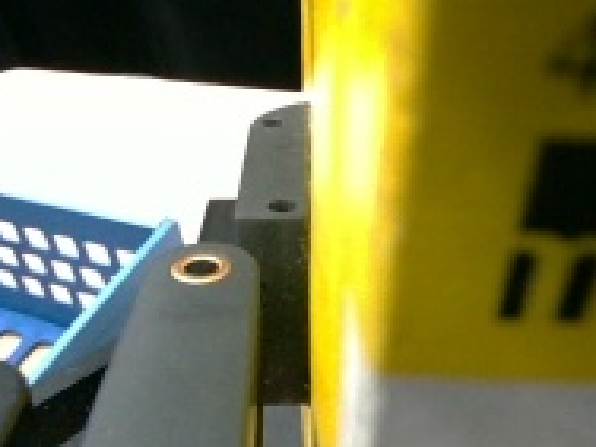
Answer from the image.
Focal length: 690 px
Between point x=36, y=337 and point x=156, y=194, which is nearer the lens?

point x=36, y=337

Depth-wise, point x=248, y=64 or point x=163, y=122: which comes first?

point x=163, y=122

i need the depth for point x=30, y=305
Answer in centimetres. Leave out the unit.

35.7

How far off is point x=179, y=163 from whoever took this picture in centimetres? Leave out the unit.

47.1

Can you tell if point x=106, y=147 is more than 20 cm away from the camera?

yep

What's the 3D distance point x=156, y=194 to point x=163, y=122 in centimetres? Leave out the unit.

9.2

